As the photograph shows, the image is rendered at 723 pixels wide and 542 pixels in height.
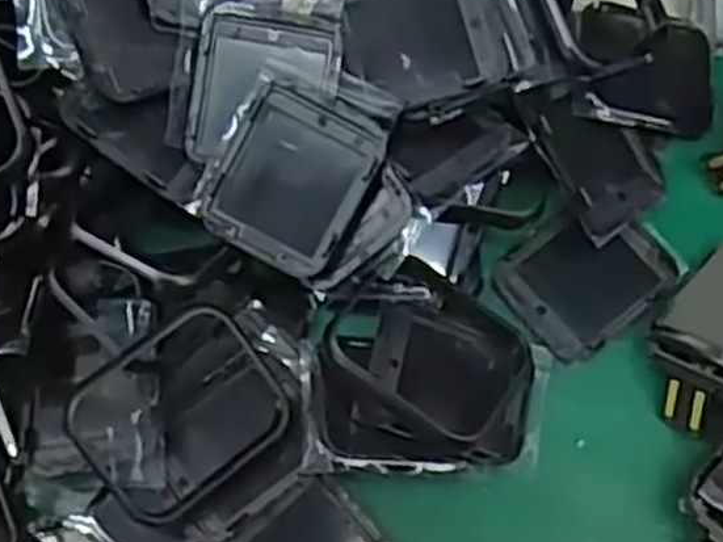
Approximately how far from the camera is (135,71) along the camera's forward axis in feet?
0.761

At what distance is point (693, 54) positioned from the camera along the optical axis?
0.895 feet

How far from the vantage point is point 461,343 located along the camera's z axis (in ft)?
0.803

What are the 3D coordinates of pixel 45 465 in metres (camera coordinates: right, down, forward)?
(-0.072, 0.044, 0.224)

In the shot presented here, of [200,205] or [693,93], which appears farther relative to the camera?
[693,93]

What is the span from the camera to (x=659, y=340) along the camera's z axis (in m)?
0.244

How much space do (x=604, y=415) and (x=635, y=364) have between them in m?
0.015

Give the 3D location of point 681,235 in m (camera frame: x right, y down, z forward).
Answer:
(0.082, -0.009, 0.258)

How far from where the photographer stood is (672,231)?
0.848 feet

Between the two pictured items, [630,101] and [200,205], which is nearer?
[200,205]

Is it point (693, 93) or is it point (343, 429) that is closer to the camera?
point (343, 429)

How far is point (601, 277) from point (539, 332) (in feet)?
0.073

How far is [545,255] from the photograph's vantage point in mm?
257

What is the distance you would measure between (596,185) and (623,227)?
0.046ft

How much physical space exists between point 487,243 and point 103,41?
4.19 inches

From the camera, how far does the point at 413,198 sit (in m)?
0.229

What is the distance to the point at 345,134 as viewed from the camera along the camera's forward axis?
0.230 meters

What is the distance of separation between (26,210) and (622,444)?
0.493 ft

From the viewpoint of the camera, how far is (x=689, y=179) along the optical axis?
0.864ft

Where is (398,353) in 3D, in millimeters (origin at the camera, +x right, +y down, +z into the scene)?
(9, 20, 238)

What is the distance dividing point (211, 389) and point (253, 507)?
0.099 ft
